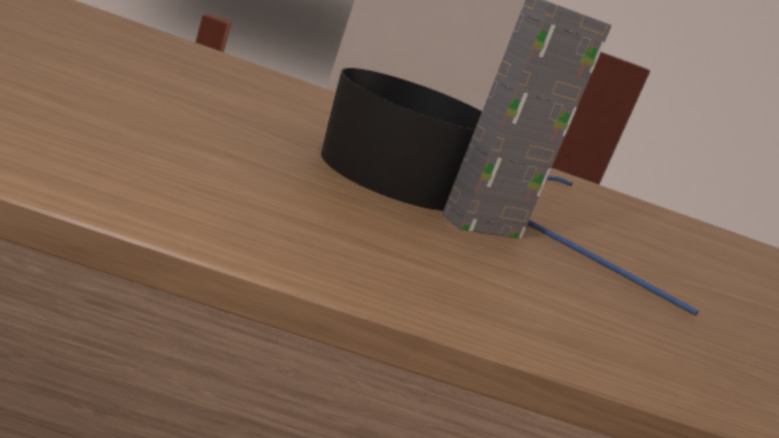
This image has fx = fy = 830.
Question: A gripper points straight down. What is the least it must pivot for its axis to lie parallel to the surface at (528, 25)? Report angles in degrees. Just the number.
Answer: 0

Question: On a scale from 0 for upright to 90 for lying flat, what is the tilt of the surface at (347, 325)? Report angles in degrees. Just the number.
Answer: 0

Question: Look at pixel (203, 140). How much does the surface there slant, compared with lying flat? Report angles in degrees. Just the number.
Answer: 0

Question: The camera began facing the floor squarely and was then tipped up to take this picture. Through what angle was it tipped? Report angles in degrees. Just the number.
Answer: 73

